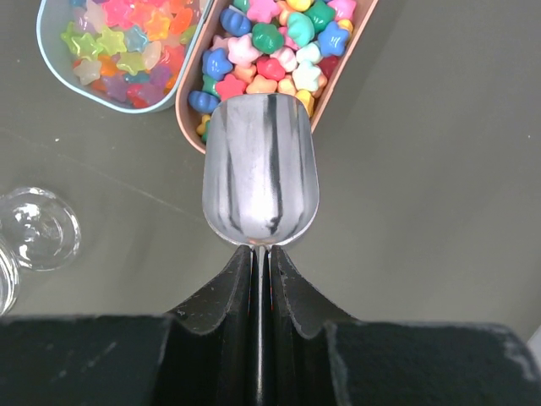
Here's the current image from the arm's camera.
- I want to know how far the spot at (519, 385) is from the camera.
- 1.2 in
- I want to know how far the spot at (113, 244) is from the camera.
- 12.1 in
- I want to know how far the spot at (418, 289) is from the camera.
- 13.0 in
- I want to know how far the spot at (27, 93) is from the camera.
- 10.7 in
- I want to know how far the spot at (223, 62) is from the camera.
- 9.5 in
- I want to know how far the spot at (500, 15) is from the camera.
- 10.6 in
